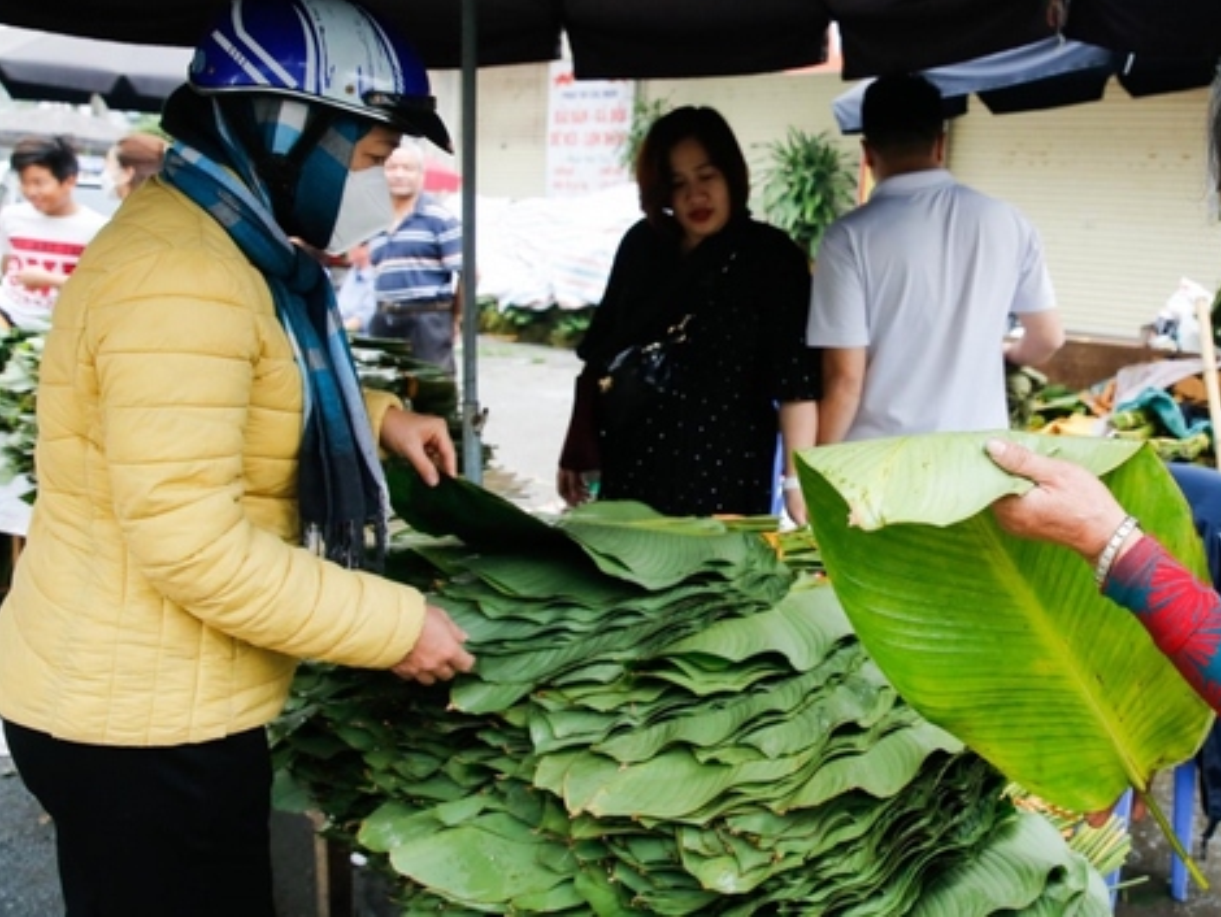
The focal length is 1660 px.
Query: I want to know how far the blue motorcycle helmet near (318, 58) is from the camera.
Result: 1.86 m.
